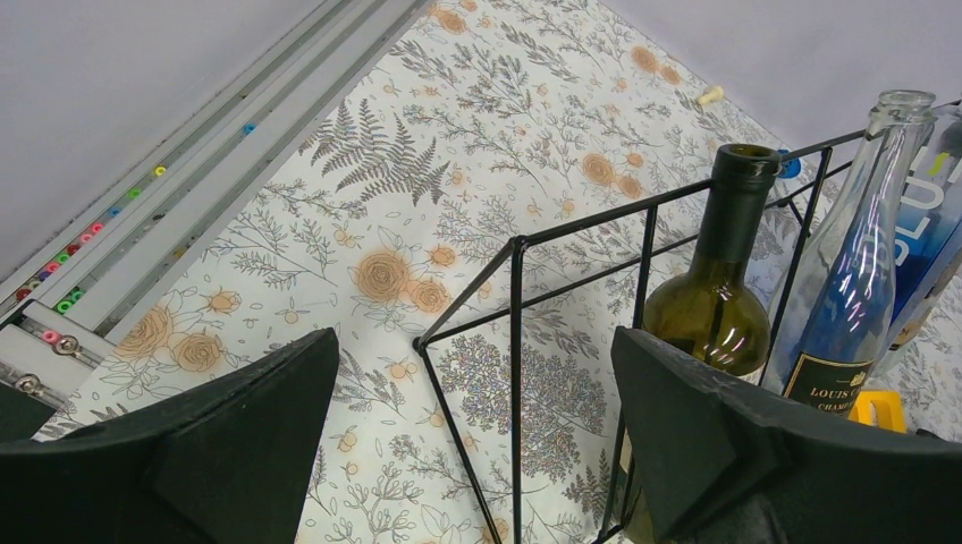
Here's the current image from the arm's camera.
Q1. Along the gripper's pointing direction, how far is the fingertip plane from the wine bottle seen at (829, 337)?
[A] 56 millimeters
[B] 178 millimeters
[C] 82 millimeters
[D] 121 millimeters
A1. [D]

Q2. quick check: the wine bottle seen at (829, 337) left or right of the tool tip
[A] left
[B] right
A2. [B]

